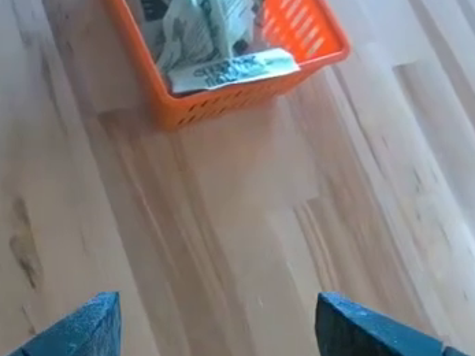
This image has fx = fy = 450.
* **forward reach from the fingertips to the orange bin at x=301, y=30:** 190 millimeters
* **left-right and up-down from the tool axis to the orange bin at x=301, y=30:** 59 millimeters to the right / 76 millimeters up
